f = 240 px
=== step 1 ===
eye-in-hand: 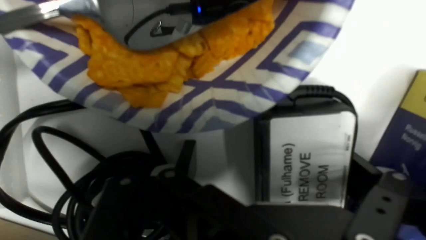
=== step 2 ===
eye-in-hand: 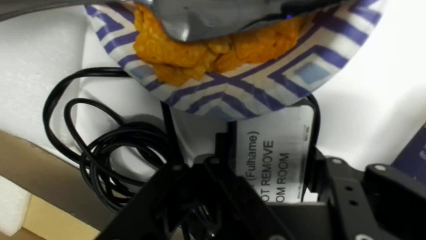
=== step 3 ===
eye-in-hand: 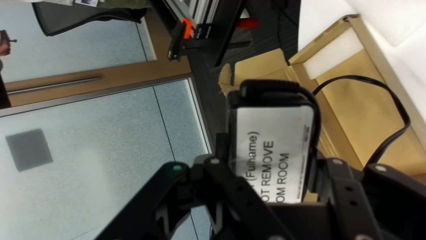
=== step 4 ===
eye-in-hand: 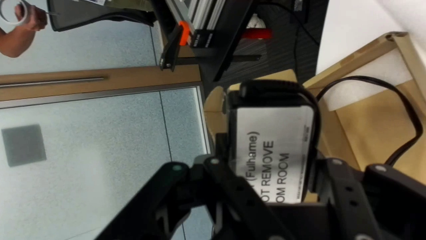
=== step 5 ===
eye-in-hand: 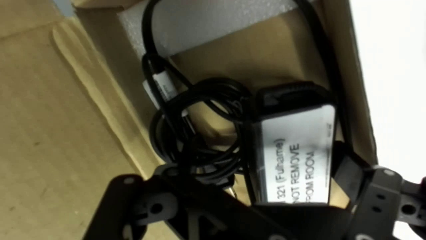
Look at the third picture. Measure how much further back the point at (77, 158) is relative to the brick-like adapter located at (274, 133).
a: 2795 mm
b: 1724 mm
b
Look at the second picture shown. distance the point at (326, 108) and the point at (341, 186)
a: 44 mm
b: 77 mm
b
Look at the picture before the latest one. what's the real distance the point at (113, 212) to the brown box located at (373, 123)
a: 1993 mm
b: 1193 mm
a
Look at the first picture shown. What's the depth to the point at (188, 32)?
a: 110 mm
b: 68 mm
a
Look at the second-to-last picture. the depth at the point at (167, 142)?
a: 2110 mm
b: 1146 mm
a
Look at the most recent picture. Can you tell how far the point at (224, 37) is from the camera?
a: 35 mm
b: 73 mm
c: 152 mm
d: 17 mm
c
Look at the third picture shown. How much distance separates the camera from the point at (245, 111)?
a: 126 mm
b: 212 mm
a
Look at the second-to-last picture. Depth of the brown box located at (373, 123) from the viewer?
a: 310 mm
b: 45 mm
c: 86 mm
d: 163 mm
a
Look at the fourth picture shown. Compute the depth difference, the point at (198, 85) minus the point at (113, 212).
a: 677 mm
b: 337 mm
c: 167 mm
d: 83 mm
b
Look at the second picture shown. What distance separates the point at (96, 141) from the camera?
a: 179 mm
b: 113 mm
a
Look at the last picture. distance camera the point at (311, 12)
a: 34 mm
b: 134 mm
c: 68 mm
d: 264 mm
b
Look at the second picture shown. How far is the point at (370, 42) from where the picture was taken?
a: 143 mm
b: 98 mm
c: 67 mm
a
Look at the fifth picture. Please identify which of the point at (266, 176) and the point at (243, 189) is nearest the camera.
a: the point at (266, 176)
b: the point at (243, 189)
a
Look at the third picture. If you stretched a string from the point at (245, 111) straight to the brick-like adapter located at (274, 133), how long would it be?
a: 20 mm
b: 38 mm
a
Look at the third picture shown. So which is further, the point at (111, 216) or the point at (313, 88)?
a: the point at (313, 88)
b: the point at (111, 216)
b
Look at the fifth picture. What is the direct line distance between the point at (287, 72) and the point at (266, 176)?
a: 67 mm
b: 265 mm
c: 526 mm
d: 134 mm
a
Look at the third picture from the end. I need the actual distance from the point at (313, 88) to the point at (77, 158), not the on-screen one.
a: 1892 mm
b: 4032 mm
a
